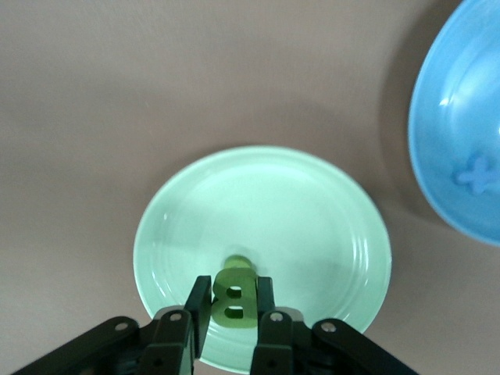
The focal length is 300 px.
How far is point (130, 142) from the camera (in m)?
0.23
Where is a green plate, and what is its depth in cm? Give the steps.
Pixel: (275, 206)
Edges: (139, 226), (389, 244)
Size in pixels = sqrt((389 - 139)**2 + (244 - 226)**2) = 251 px
Physical size ~ 18.5 cm
Distance from the camera = focal length * physical size / size in pixels = 300 * 18.5 / 251 = 22.1 cm
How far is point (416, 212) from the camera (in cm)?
24.4
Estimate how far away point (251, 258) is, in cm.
25.5
